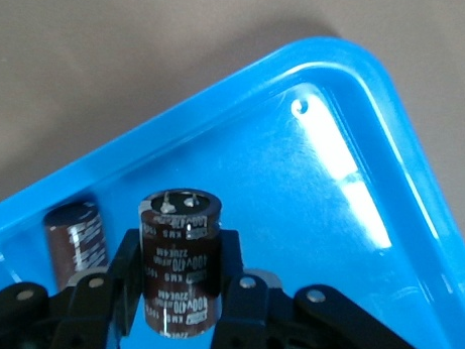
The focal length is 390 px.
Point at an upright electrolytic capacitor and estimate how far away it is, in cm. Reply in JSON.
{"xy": [180, 259], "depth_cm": 13.3}
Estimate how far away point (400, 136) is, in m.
0.175
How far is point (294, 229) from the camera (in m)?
0.219
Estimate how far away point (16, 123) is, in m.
0.215
